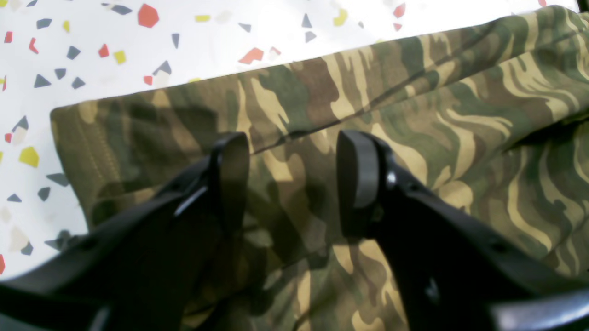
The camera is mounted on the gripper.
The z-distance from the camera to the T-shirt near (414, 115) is 162 mm.
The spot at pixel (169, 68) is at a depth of 151 mm.
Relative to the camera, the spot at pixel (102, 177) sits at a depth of 118 mm.
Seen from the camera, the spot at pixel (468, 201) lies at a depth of 152 mm.
